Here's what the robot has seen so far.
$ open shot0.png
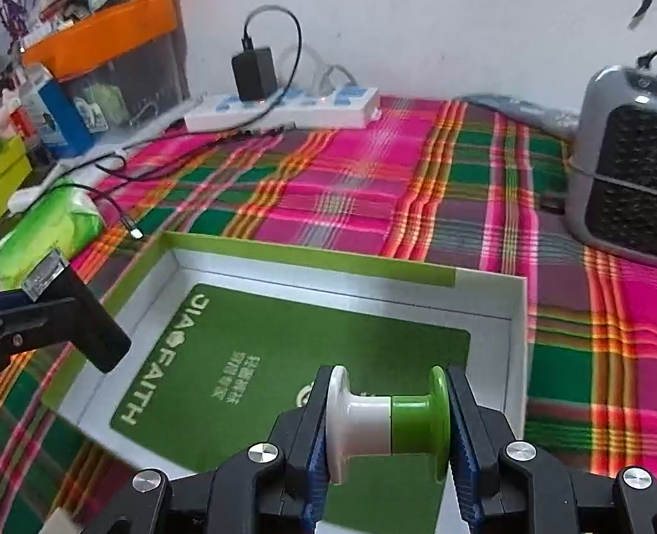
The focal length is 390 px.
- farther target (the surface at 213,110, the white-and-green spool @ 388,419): surface at 213,110
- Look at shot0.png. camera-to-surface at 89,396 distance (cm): 20
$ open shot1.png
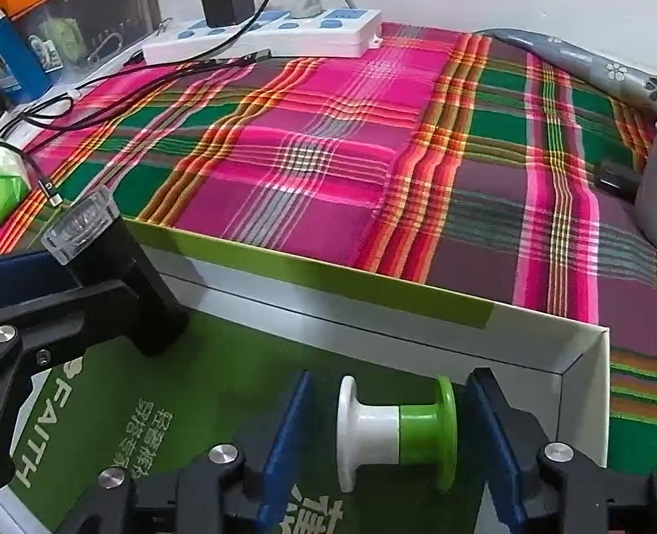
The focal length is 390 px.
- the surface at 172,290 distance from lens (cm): 16
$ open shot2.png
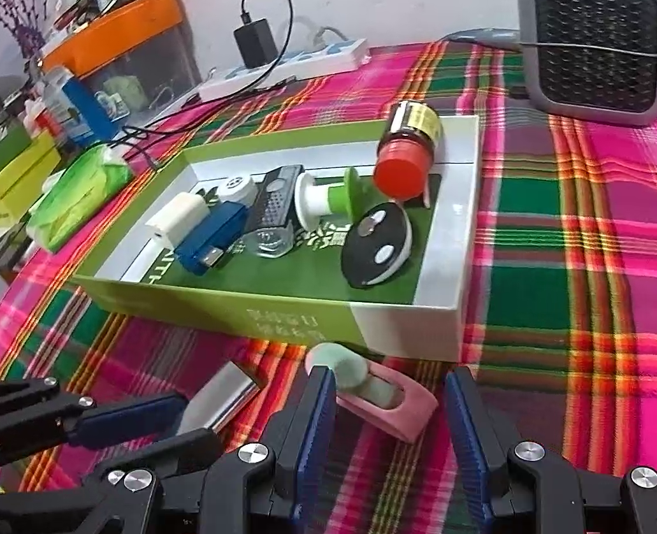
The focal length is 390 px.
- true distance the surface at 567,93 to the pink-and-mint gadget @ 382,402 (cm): 25
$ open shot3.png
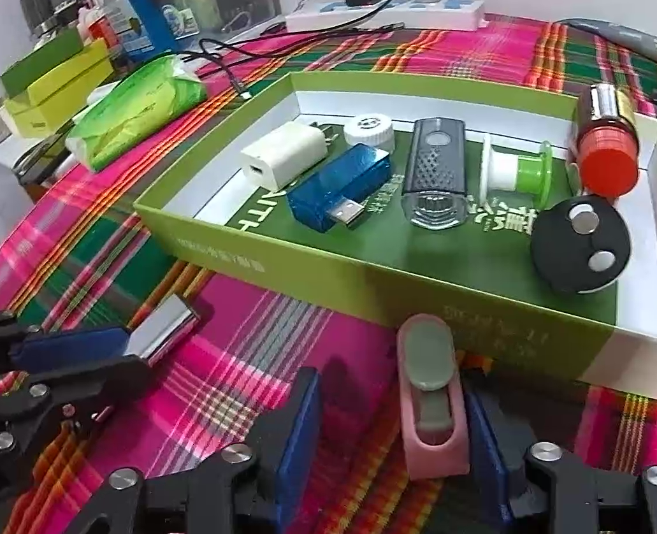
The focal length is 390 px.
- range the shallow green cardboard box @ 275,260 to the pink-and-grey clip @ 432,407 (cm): 7
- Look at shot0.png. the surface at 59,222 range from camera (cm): 32
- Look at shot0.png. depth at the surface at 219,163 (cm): 40
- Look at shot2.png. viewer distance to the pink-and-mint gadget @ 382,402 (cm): 13
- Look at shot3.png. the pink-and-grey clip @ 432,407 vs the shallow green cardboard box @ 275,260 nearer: pink-and-grey clip
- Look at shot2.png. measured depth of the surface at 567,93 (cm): 23
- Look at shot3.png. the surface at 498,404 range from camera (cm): 9
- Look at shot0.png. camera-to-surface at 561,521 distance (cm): 5
